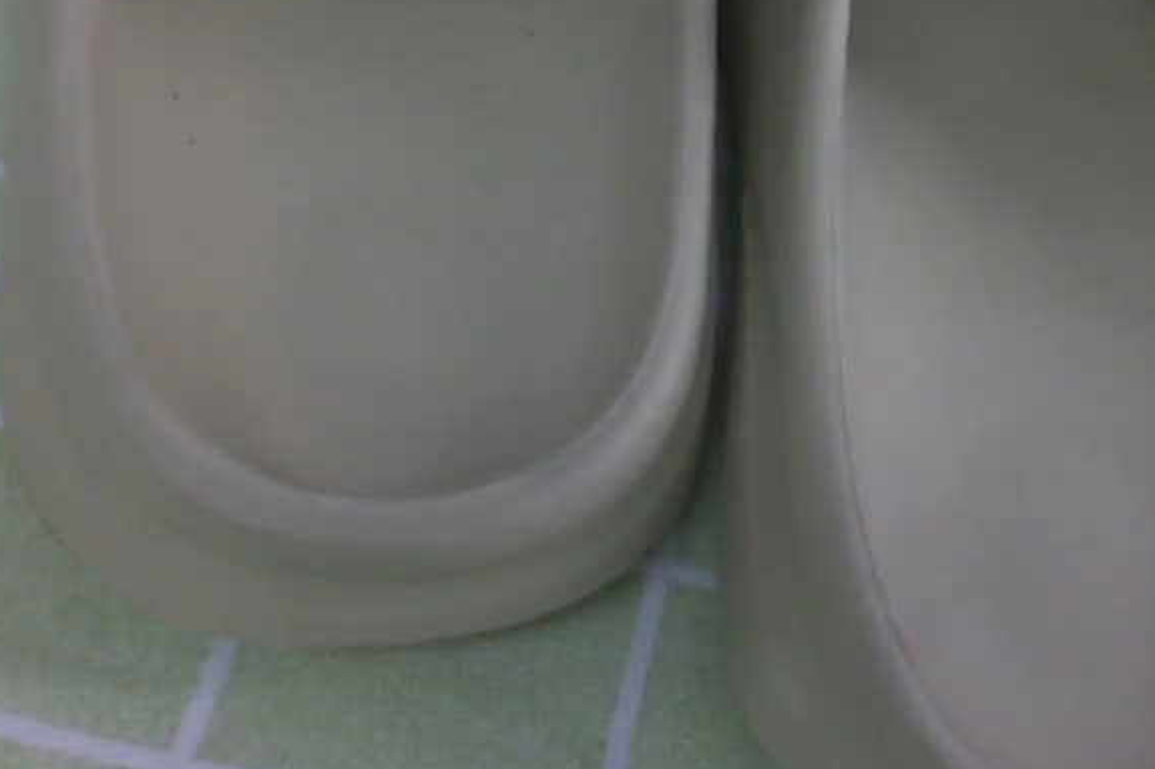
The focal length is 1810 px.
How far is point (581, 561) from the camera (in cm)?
21.5
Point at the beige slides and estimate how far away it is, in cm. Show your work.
Location: (689, 151)
Endpoints: (21, 56), (712, 74)
Size in pixels = sqrt((712 - 21)^2 + (74 - 56)^2) = 691 px
Physical size ≈ 8.8 cm
Distance = focal length * physical size / size in pixels = 1810 * 8.8 / 691 = 23.1 cm
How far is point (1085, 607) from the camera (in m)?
0.22
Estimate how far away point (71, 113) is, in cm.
22.1
